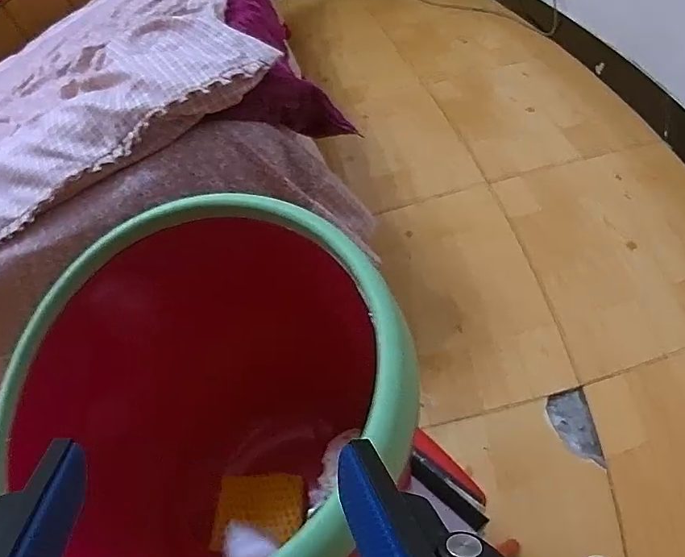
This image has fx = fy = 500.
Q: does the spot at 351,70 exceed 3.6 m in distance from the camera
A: Nope
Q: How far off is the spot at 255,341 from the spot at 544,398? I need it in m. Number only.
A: 0.523
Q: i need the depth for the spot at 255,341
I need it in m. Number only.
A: 0.359
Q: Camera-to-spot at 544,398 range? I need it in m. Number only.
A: 0.699
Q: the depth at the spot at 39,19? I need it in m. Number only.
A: 2.251
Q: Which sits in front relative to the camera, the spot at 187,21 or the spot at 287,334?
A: spot at 287,334
